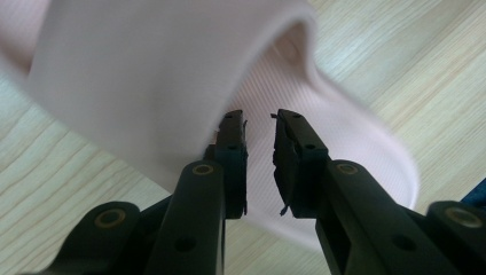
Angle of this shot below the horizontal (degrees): 76
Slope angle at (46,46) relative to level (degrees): 5
